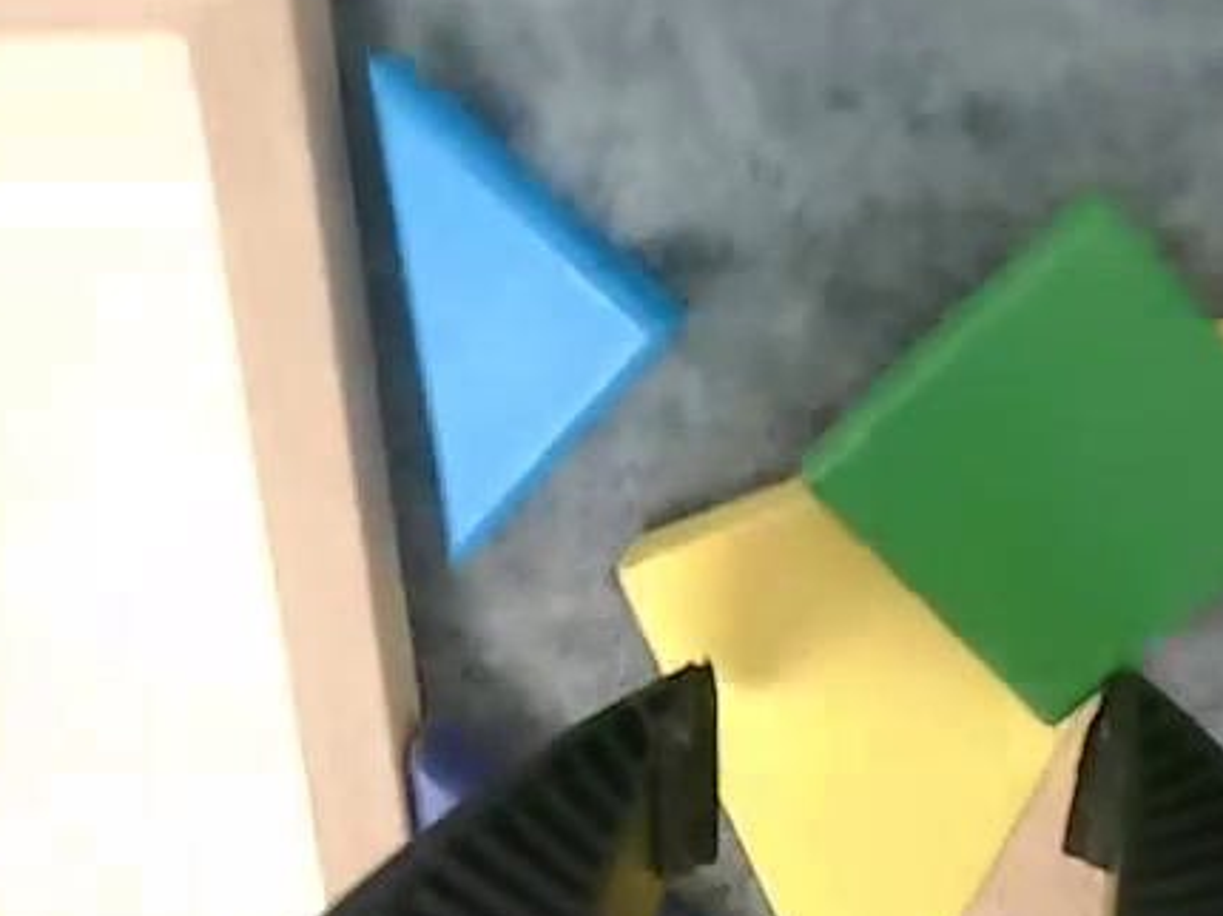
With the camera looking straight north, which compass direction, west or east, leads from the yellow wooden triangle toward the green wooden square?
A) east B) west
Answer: A
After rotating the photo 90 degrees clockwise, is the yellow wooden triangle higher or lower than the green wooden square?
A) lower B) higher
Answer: B
